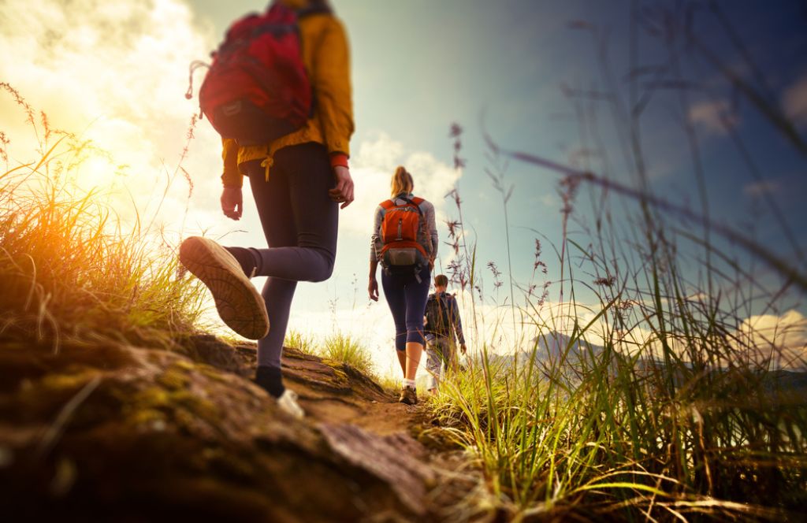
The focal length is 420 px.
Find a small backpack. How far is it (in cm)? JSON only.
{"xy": [402, 235], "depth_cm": 251.6}
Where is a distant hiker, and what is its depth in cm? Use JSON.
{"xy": [403, 269], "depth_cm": 253.1}
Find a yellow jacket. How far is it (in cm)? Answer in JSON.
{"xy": [326, 100], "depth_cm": 134.4}
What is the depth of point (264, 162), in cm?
141.2
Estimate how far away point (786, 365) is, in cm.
127.6
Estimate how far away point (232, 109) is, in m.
1.288
